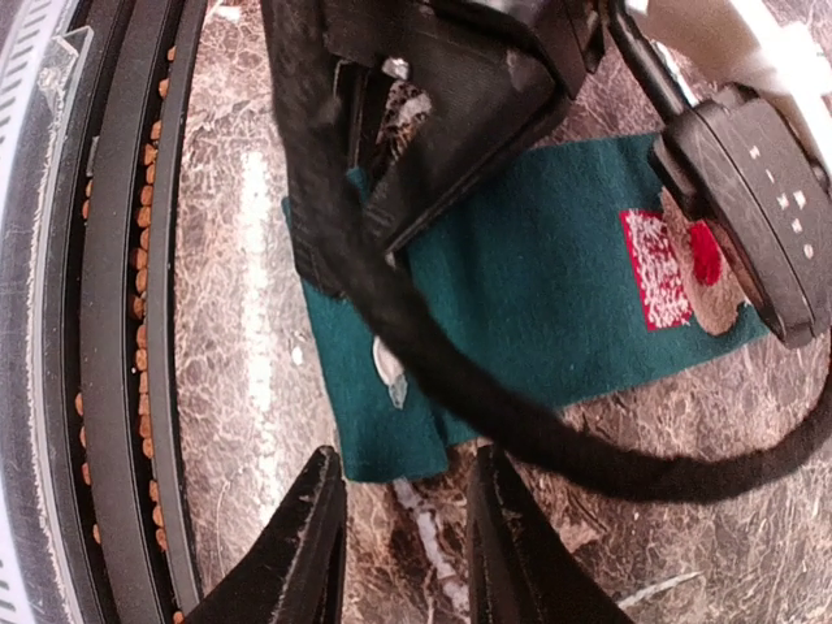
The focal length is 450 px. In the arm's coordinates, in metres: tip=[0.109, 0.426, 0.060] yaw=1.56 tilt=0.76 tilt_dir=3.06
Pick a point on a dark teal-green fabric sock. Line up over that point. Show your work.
Dark teal-green fabric sock: at (527, 272)
Where the gripper would land: (400, 444)
Error right in the image: about 0.038 m
Error up in the image: about 0.050 m
Image right, in the arm's axes = (cos(yaw), sin(yaw)) = (cos(1.56), sin(1.56)) = (0.011, 1.000)
Image up, in the arm's axes = (-sin(yaw), cos(yaw)) = (-1.000, 0.011)
Move = error right * image right + error up * image up = 0.038 * (0.011, 1.000) + 0.050 * (-1.000, 0.011) = (-0.050, 0.039) m
New position = tip + move = (0.109, 0.426) + (-0.050, 0.039) = (0.059, 0.465) m
Distance to move = sqrt((-0.050)^2 + 0.039^2) = 0.063 m
Lined up before moving (within 0.02 m)? 0.063 >= 0.02, so no
